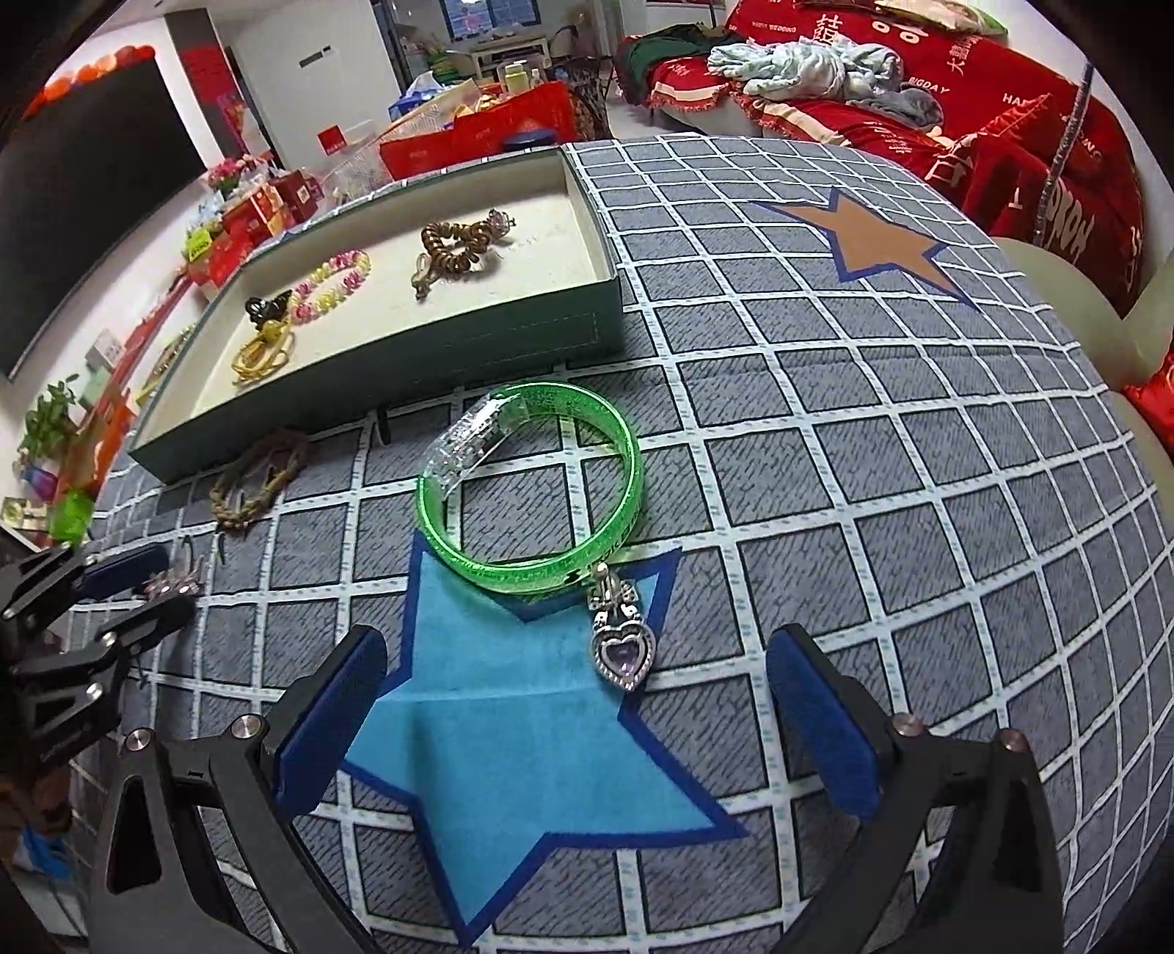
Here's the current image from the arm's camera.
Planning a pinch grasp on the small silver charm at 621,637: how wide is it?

0.015 m.

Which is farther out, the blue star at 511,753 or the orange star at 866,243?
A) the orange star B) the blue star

A

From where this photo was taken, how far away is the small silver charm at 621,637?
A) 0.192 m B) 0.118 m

B

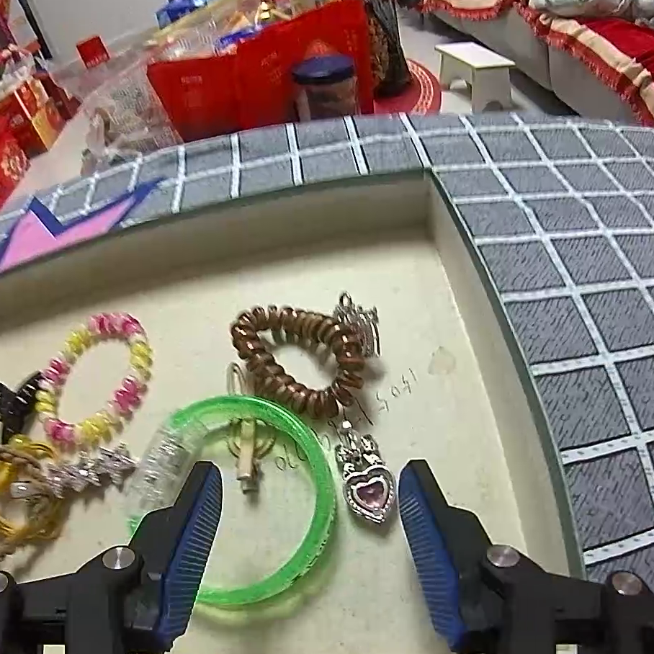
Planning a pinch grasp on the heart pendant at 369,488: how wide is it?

0.015 m.

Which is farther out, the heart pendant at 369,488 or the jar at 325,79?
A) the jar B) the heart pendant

A

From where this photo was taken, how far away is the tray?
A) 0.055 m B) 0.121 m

B

